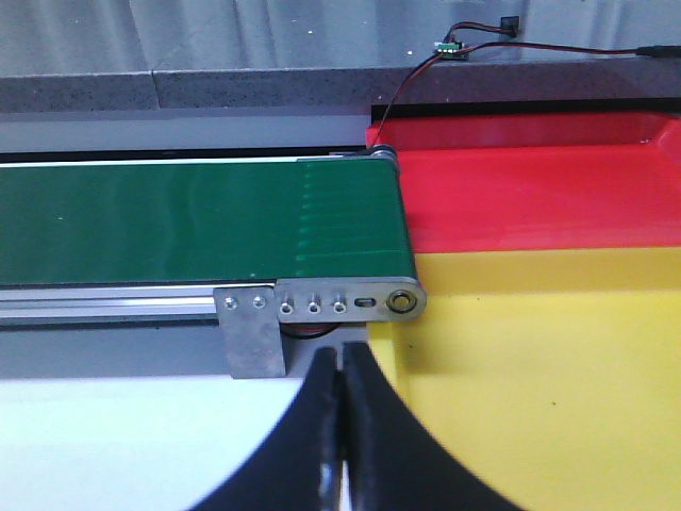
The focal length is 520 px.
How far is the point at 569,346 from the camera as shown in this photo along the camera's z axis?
32.4 cm

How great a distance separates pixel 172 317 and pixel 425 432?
0.240 metres

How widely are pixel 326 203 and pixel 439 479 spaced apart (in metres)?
0.288

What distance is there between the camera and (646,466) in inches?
10.11

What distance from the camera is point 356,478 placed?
8.2 centimetres

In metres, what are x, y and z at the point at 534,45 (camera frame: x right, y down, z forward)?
(0.193, -0.193, 0.516)

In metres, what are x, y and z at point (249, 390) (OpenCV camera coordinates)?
(-0.052, 0.086, 0.310)

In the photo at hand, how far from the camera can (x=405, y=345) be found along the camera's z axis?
332 mm

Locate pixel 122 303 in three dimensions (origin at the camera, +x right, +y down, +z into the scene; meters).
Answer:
(-0.116, 0.033, 0.286)

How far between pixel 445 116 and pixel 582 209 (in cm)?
17.5

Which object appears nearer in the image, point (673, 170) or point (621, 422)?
point (621, 422)

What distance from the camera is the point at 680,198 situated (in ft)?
1.535

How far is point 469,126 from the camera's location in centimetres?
55.5

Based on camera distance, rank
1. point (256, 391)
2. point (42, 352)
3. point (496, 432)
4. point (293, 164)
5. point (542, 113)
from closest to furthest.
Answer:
1. point (496, 432)
2. point (256, 391)
3. point (42, 352)
4. point (293, 164)
5. point (542, 113)

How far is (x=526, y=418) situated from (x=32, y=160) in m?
0.575

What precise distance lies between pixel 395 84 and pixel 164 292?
1.122ft

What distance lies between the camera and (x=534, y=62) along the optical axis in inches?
20.07

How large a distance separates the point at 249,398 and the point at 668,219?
1.214 ft

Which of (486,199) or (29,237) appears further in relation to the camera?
(486,199)

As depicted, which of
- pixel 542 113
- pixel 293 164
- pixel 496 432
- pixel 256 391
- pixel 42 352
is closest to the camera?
pixel 496 432

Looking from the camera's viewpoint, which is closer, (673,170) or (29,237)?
(29,237)

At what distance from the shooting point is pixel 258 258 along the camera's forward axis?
299 millimetres

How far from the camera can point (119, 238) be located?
32.0cm
